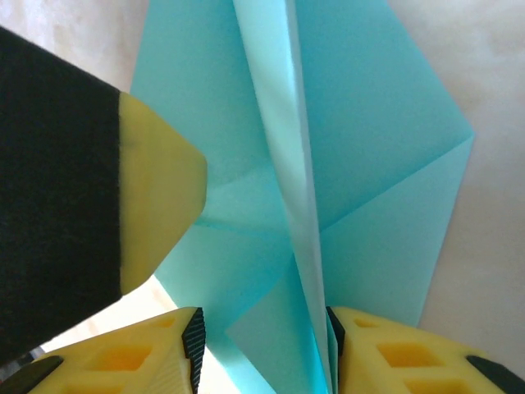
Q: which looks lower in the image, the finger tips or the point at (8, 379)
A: The point at (8, 379).
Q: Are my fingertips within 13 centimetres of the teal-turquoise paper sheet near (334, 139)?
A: Yes.
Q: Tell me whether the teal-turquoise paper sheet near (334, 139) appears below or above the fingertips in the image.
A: Above.
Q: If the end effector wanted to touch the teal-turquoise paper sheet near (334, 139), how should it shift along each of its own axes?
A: 2.0 centimetres right, 4.8 centimetres up, 2.0 centimetres forward.
